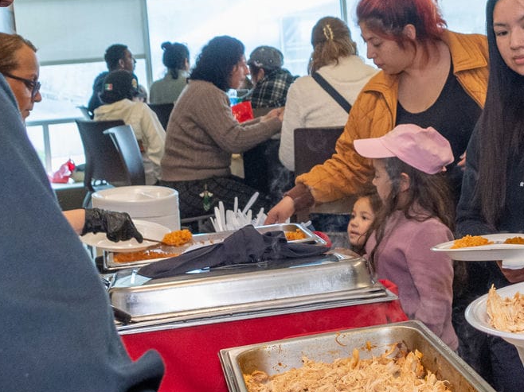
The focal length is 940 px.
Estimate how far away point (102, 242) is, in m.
2.762
